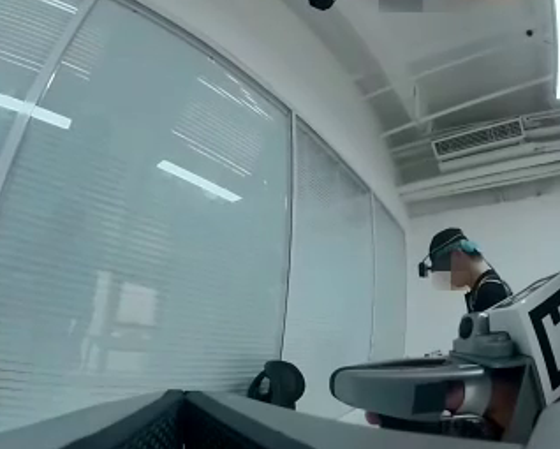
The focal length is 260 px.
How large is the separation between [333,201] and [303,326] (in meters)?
0.763

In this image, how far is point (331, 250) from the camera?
1509 millimetres

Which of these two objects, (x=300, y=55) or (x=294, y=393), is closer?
(x=294, y=393)

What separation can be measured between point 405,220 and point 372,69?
1562mm

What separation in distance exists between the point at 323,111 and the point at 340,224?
0.759 meters

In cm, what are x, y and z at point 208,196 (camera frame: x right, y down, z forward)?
(-23.4, -9.9, 88.3)

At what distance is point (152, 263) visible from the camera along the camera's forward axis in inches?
26.43

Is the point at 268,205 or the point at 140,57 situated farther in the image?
the point at 268,205

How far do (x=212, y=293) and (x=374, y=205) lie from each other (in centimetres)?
175.1

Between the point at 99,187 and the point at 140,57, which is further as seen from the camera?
the point at 140,57

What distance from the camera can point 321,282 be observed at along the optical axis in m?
1.362

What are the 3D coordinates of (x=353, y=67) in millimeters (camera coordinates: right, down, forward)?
(734, -1416, 2438)

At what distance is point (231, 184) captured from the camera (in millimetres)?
981

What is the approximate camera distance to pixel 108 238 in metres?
0.581

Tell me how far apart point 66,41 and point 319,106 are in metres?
1.521

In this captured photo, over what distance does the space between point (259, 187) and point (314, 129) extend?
2.342 ft

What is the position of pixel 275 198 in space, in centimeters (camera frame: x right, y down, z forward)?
(-1.7, -11.3, 117.7)

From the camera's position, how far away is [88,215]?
1.806ft

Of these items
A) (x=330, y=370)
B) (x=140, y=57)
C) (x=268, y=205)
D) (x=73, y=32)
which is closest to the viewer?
(x=73, y=32)

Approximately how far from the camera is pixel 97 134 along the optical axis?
60.5 cm

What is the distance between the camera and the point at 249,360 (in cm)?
90.2

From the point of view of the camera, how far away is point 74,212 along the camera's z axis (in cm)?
52.2

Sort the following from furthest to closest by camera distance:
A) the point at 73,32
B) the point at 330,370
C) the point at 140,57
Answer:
the point at 330,370 > the point at 140,57 > the point at 73,32
